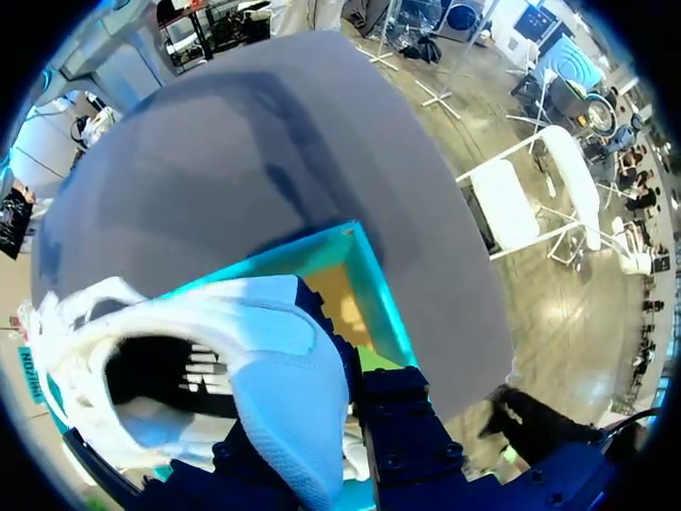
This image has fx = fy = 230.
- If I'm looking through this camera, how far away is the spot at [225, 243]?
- About 11.8 in.
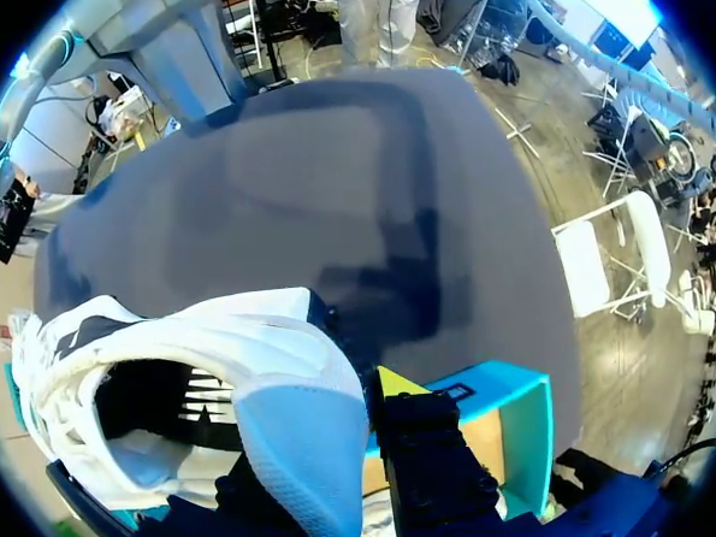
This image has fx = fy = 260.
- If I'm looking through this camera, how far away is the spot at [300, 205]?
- About 15.6 in.
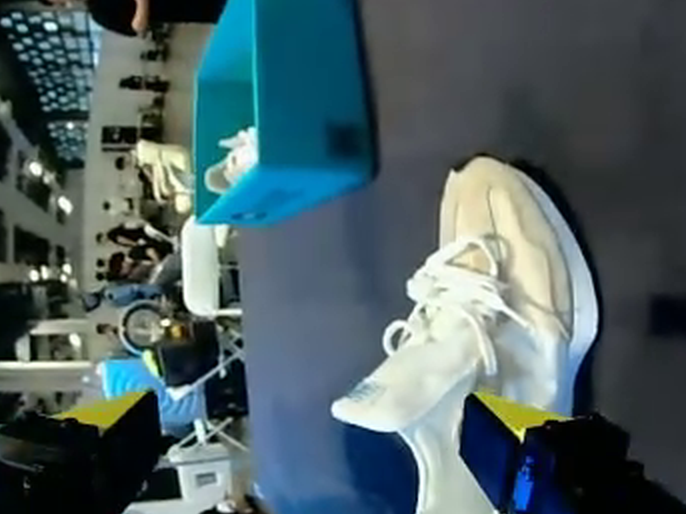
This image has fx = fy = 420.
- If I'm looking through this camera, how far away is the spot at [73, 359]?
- About 235.2 in.
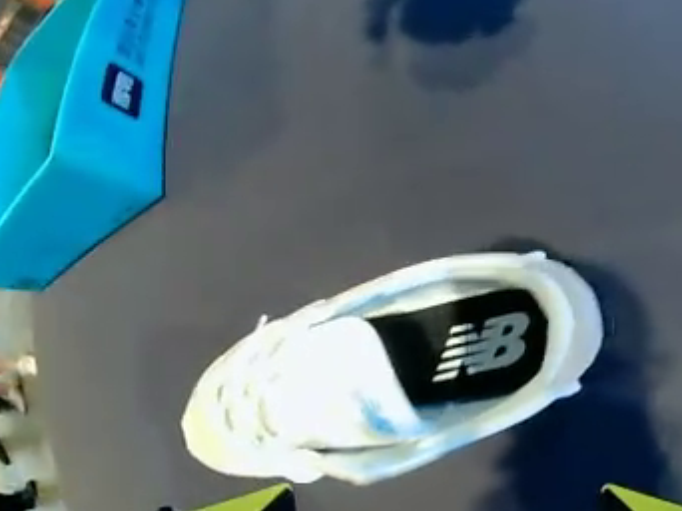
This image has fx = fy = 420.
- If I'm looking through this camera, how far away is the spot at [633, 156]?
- About 9.5 in.
